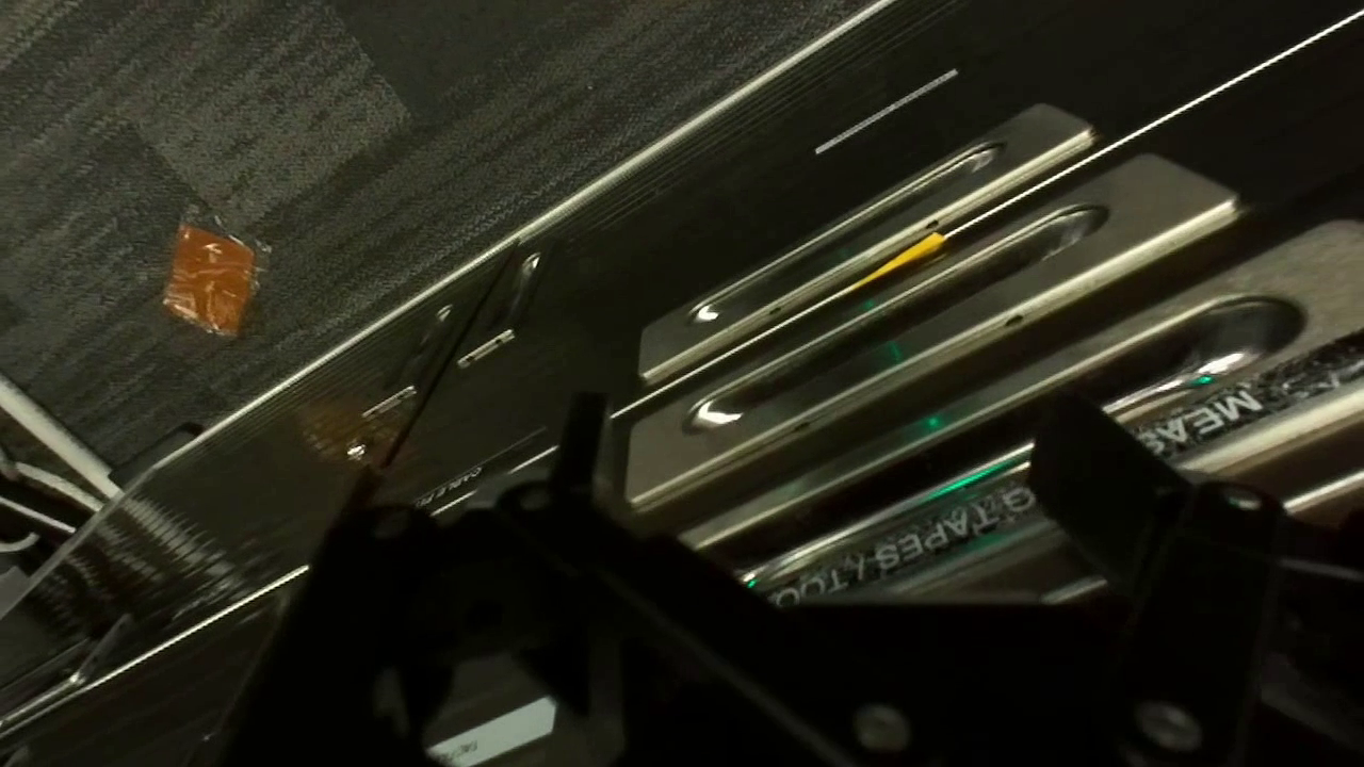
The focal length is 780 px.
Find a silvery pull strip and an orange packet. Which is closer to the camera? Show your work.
Silvery pull strip: at (964, 485), depth ≈ 18.3 cm
Orange packet: at (213, 278), depth ≈ 108.8 cm
Depths: 18.3 < 108.8
Closer: silvery pull strip
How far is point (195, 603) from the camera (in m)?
0.454
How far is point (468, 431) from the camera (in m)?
0.438
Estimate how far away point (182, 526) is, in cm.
63.0
